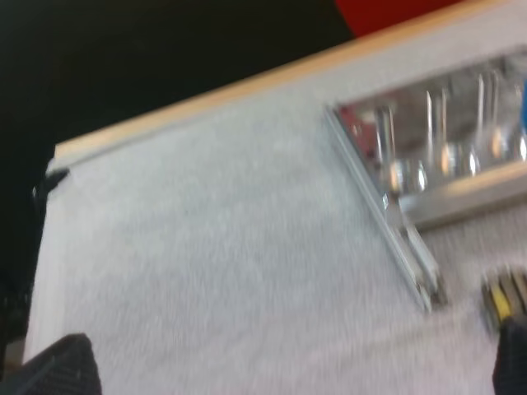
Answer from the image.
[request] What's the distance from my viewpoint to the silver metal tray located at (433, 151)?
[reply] About 0.490 m.
